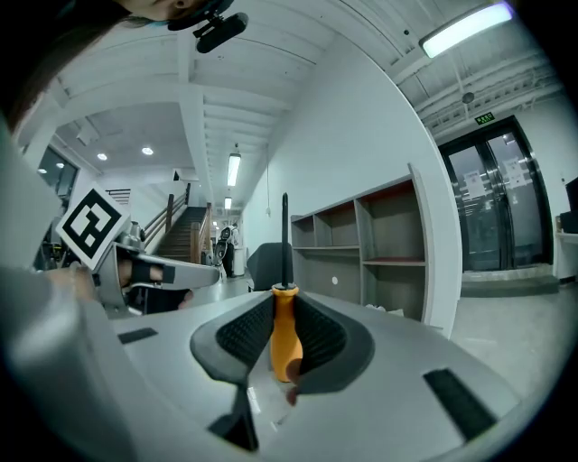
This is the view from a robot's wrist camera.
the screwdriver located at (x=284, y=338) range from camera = 9.6cm
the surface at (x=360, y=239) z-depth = 52.0cm
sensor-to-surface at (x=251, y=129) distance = 180.3cm
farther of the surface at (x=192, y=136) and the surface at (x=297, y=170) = the surface at (x=192, y=136)
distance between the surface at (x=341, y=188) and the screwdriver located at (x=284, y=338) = 81.5cm
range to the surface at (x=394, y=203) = 48.6cm
